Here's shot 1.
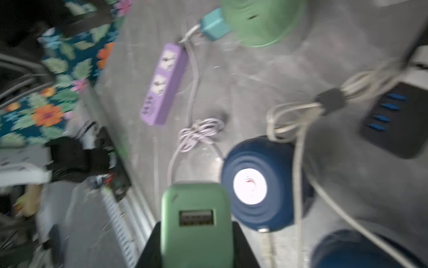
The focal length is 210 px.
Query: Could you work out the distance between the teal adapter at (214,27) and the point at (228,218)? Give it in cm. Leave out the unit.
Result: 31.7
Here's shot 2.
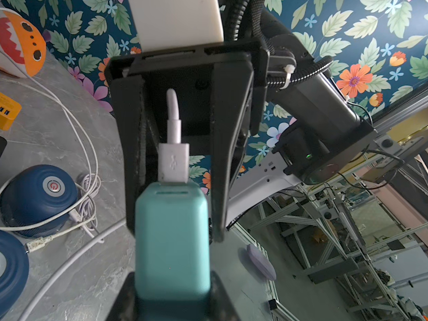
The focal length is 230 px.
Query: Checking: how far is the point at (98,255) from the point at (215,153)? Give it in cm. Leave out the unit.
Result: 40.6
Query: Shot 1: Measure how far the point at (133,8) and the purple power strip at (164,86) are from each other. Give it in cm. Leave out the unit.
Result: 30.3
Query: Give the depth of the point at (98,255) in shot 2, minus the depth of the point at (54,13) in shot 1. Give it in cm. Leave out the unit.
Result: 25.6
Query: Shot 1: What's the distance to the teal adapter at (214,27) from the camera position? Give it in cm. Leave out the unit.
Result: 33.2
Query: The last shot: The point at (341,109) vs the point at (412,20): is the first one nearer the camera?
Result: yes
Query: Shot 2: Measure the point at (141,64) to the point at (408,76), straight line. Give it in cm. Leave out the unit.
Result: 81.8
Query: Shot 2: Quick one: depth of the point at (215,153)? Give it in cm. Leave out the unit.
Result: 10.7
